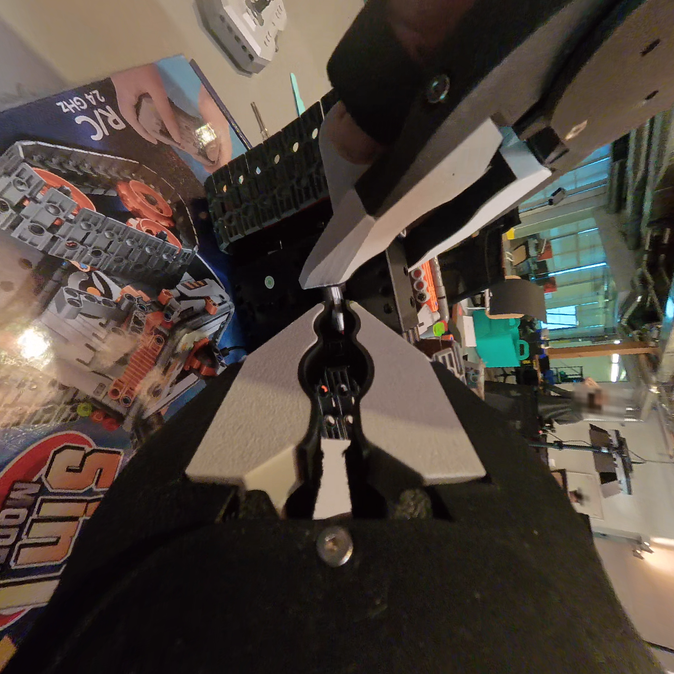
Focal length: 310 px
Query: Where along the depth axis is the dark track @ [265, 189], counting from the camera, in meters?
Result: Roughly 0.152 m.
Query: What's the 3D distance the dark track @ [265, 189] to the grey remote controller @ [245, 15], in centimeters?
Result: Roughly 25.3 cm in a straight line.
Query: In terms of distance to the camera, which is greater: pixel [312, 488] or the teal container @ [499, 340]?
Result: Looks like the teal container @ [499, 340].
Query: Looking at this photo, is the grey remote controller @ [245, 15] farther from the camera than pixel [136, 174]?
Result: yes
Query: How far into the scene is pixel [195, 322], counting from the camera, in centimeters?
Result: Roughly 17.3 cm from the viewpoint.
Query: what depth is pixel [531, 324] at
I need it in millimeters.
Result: Around 4584 mm.
